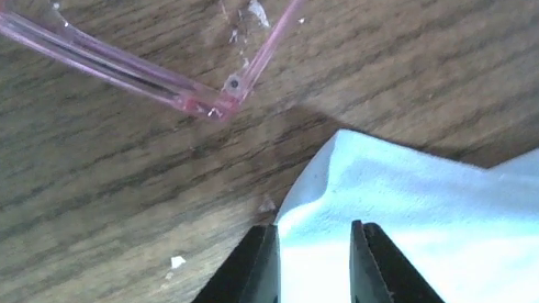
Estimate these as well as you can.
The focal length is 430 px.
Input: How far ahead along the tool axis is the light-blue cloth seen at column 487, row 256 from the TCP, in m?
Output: 0.05 metres
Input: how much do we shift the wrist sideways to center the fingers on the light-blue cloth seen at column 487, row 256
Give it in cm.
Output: right: 6 centimetres
